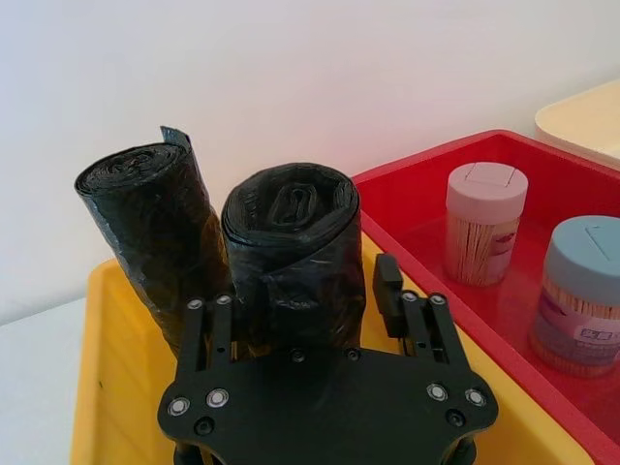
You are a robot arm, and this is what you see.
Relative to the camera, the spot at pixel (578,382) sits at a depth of 9.9 in.
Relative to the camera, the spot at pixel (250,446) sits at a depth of 3.7 in.
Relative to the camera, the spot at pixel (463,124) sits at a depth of 17.8 in.
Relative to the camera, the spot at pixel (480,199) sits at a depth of 11.0 in.
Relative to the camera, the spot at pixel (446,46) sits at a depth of 15.3 in.
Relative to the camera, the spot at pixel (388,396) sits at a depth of 4.2 in.
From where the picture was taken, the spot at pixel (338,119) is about 15.3 in away.
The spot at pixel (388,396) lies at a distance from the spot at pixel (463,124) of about 16.6 in.
